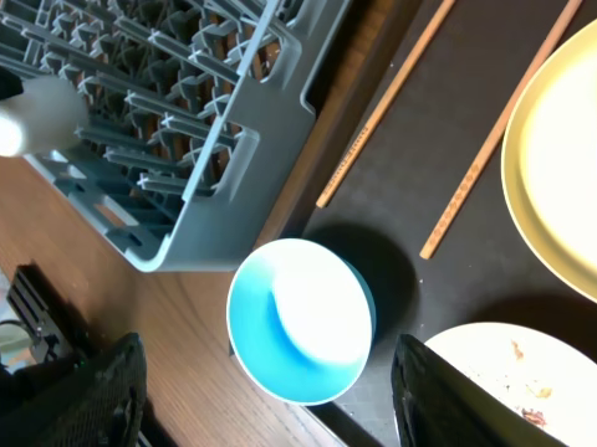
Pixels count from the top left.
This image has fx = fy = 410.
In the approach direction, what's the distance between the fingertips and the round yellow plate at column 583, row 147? about 6.6 inches
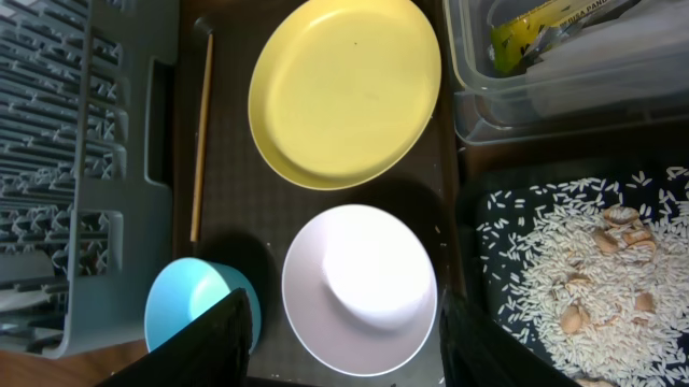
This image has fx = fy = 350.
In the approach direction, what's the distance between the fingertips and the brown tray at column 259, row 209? about 9.4 inches
